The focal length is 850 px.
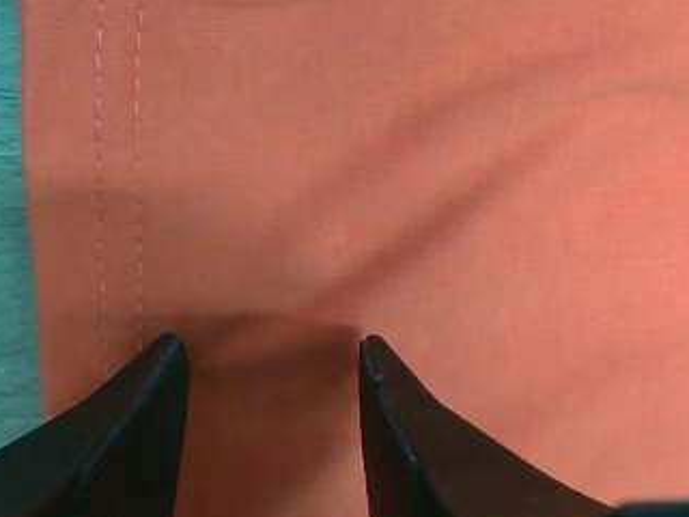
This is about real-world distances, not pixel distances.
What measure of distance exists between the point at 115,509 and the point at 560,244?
10.1cm

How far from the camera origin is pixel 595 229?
0.538 ft

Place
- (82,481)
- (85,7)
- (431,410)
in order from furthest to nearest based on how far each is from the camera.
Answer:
(85,7) > (431,410) > (82,481)

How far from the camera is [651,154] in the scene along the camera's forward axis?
0.163 metres

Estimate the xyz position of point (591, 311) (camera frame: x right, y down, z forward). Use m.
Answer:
(0.048, 0.010, 0.168)

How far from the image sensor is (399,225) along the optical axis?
6.08 inches

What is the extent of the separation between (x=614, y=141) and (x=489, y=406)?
0.056 m

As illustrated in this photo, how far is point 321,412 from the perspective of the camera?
159 mm

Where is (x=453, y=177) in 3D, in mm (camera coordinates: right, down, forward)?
(20, -15, 154)

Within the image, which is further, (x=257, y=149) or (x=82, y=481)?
(x=257, y=149)

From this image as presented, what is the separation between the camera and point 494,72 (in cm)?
15.1

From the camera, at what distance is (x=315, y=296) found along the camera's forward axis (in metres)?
0.154

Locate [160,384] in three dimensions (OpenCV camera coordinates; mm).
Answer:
(-27, 18, 122)

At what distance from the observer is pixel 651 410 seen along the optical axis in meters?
0.177

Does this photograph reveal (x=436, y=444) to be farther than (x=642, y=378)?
No

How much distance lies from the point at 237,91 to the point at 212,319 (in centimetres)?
4.1

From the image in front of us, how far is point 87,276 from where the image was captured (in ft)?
0.472

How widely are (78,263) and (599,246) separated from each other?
9.7 cm

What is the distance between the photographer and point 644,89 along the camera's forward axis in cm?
15.9

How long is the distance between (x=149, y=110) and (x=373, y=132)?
0.039 metres

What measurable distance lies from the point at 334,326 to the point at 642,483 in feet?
0.253

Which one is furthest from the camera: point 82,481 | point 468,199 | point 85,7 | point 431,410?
point 468,199

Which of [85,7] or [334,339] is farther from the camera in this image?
[334,339]
